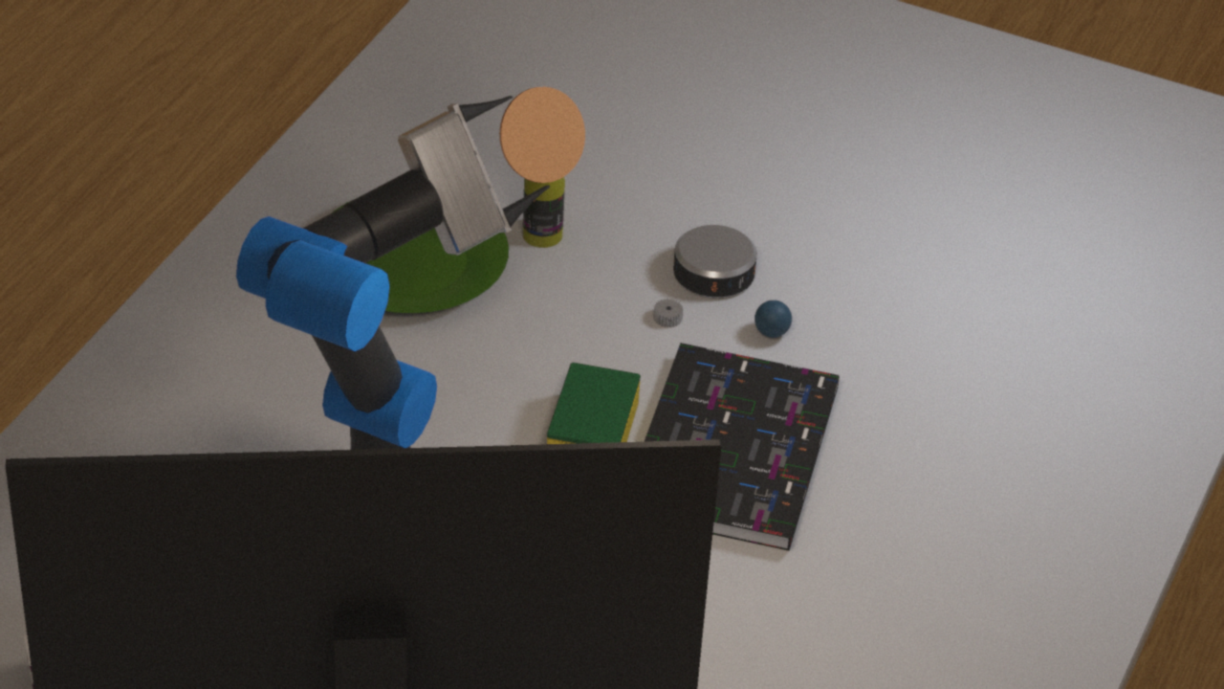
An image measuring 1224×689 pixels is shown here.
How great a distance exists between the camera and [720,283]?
9.539ft

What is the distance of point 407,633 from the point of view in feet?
7.241

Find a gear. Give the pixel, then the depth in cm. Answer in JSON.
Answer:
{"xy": [667, 313], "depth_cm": 288.3}

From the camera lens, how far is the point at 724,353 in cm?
283.5

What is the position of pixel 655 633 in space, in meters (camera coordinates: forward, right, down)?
(2.232, 0.034, 0.226)

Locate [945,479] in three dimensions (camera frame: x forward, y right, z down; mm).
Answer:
(2738, 320, 130)

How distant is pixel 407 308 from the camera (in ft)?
9.406

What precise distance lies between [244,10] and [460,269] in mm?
2046

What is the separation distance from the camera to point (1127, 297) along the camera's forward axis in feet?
9.704

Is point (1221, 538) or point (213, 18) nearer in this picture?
point (1221, 538)

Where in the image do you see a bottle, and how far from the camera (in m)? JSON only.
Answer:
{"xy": [544, 214], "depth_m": 2.945}

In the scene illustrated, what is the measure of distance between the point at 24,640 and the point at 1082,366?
1081 mm

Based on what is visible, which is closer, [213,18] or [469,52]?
[469,52]

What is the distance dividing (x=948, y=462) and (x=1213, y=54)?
2340 millimetres

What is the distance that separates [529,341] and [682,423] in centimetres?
20.1

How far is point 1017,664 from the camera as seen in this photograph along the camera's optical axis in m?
2.561

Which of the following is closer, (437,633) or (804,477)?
(437,633)

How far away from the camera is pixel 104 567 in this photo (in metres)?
2.131

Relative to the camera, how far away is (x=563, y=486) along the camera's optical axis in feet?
6.948
